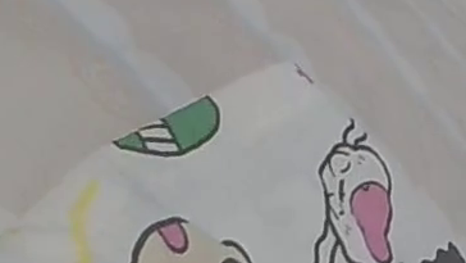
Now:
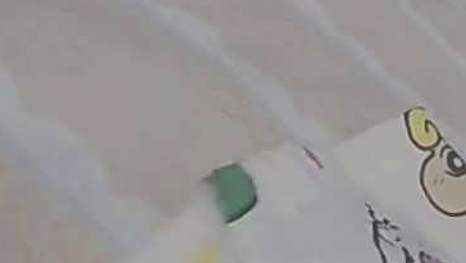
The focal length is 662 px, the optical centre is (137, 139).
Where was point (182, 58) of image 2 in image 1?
[77, 49]
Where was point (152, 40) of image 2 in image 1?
[48, 27]
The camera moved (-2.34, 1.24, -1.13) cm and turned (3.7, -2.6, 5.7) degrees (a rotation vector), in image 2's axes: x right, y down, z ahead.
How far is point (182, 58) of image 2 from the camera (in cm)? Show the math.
In image 1: (77, 49)
Lens distortion: small
Corrected for the turn = (77, 49) rotated by (-3.7, 2.6, -5.7) degrees = (101, 97)
Shift in x = 101 - 182 = -81 px
Pixels from centre = 101 - 137 = -36 px
Depth = (focal length · move right - pixels from centre · move ahead) / shift = (662 · (-2.34) - (-36) · (-1.13)) / (-81) = (-1549.08 - 40.68) / (-81) = -1589.76 / (-81) = 19.6 cm
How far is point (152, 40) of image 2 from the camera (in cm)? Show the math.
In image 1: (48, 27)
Lens distortion: small
Corrected for the turn = (48, 27) rotated by (-3.7, 2.6, -5.7) degrees = (71, 79)
Shift in x = 71 - 152 = -81 px
Pixels from centre = 71 - 137 = -66 px
Depth = (focal length · move right - pixels from centre · move ahead) / shift = (662 · (-2.34) - (-66) · (-1.13)) / (-81) = (-1549.08 - 74.58) / (-81) = -1623.66 / (-81) = 20.0 cm
